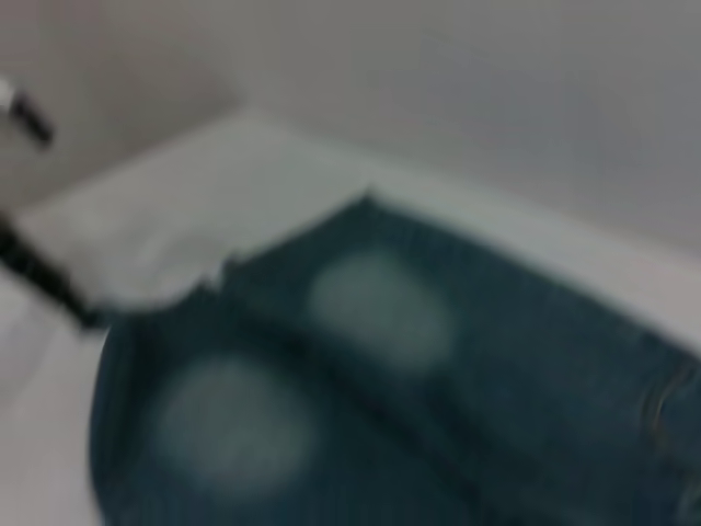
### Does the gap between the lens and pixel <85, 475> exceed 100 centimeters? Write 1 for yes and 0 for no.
0

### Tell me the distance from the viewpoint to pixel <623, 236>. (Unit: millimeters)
531 millimeters.

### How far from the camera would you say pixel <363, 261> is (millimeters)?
584 millimeters.

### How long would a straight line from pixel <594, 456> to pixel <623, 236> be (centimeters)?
21.2 centimeters.

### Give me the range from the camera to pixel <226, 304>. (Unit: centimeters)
58.5 centimeters.

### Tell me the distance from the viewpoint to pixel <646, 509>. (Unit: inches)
13.9 inches.

